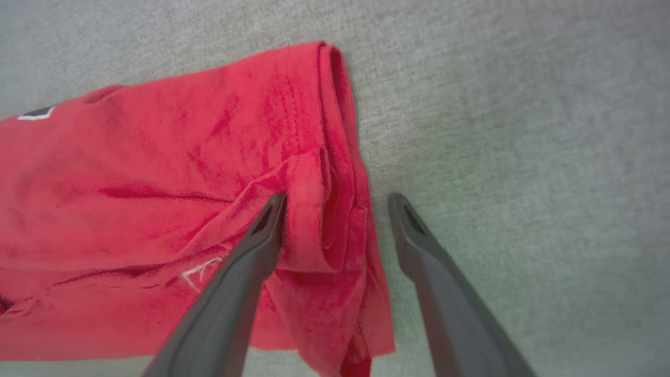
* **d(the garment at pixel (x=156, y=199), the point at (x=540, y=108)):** 0.15 metres
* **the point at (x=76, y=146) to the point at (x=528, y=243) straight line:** 0.19 metres
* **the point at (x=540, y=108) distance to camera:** 0.09 metres
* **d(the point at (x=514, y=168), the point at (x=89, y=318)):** 0.22 metres
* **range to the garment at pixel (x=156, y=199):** 0.11 metres
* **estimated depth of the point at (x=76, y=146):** 0.10 metres
